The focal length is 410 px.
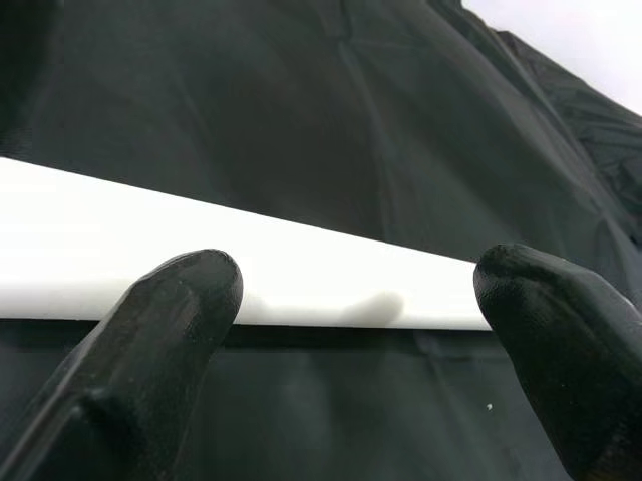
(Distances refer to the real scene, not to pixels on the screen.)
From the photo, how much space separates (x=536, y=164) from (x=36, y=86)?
1.080ft

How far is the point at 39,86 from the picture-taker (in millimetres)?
139

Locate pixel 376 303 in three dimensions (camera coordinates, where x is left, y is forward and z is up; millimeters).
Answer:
(-18, 137, -21)

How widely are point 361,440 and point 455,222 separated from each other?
0.454ft

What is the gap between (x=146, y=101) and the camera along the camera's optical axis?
0.16 meters

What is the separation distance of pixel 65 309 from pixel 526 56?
642 mm

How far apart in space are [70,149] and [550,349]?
0.14 m

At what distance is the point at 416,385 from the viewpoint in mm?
148

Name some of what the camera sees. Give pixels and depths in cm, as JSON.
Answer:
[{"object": "leg", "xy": [302, 271], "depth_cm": 12.4}]

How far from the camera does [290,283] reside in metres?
0.12

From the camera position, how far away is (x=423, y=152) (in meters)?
0.25

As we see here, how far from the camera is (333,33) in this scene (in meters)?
0.28

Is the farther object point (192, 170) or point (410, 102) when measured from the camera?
point (410, 102)

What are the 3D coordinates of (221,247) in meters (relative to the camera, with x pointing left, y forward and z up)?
(0.028, 0.113, -0.001)

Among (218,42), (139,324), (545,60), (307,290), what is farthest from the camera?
(545,60)

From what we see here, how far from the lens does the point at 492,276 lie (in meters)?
0.09

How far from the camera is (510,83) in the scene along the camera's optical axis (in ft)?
1.43

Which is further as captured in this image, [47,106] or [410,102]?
[410,102]
